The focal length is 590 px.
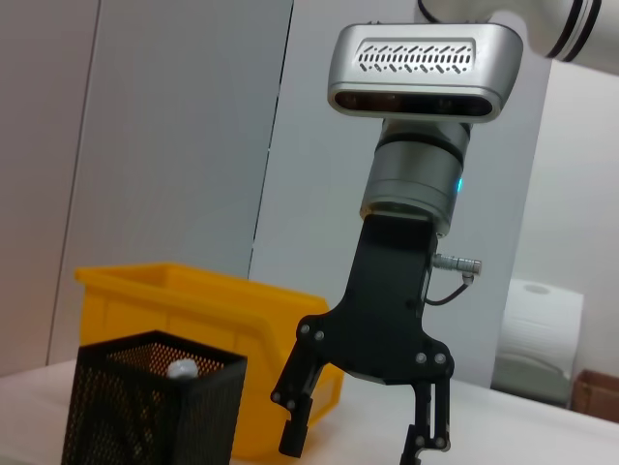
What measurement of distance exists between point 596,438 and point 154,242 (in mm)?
570

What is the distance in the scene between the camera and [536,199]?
269.7 centimetres

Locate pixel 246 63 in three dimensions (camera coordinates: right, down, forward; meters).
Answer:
(-0.082, -0.248, 0.854)

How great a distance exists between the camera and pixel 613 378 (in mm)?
2565

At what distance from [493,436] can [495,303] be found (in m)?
0.27

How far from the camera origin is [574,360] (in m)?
2.70

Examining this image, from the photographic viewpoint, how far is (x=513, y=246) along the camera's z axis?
84.9cm

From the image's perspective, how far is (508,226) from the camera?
2.793ft

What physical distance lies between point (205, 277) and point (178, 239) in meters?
0.18

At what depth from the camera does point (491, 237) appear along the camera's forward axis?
0.86m

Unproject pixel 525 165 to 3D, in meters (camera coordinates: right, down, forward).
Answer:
(0.316, -0.100, 0.843)

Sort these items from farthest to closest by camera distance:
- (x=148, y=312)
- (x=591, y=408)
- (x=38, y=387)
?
(x=591, y=408) → (x=38, y=387) → (x=148, y=312)

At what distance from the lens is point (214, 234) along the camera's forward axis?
86.1cm

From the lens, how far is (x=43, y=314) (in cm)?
59.6

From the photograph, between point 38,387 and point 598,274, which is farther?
point 598,274

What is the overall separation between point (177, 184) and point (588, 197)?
92.79 inches

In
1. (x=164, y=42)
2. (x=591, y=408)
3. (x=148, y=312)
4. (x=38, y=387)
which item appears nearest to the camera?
(x=148, y=312)

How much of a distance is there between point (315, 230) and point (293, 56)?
28.1 centimetres

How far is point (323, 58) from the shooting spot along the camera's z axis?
93.3 centimetres

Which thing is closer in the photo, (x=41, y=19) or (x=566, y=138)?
(x=41, y=19)

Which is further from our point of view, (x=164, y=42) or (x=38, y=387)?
(x=164, y=42)

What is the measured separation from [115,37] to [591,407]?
2.38 meters

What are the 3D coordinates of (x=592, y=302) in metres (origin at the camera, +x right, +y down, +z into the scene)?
(1.292, 0.301, 2.657)
